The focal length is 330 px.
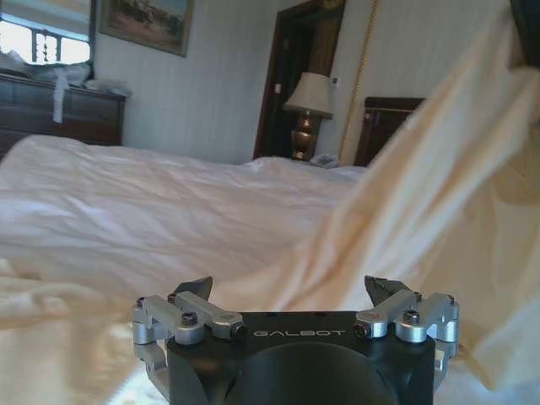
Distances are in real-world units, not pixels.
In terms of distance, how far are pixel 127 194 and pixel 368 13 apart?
256.4 centimetres

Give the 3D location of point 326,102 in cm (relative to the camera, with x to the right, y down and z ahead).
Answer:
(45.6, -86.3, 274.4)

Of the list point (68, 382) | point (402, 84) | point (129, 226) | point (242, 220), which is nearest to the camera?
point (68, 382)

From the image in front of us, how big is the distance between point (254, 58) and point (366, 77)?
5.504 feet

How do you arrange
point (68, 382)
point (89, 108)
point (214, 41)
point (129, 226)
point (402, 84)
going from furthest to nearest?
point (214, 41), point (89, 108), point (402, 84), point (129, 226), point (68, 382)

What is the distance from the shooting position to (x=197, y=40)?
3.435 m

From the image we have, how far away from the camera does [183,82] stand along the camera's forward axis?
11.437 feet

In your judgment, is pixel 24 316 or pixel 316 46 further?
pixel 316 46

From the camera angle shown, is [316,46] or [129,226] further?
[316,46]

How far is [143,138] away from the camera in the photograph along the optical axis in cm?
344.7

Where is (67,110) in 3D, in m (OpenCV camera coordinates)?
(-1.643, -0.778, 2.646)

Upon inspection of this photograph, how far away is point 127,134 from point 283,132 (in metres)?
1.749

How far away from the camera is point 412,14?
2.264m

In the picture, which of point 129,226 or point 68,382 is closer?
point 68,382

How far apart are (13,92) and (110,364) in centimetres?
299.0

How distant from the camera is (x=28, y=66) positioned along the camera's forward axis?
2.522m

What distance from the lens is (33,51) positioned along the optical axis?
9.098ft

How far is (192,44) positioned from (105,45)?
83.2cm

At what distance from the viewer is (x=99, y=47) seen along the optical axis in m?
3.030

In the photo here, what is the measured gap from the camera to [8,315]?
27.3 centimetres

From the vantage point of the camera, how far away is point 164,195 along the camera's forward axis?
897 millimetres

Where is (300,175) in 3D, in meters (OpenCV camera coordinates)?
(0.137, -0.146, 1.571)

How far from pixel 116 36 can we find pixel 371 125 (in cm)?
247.4
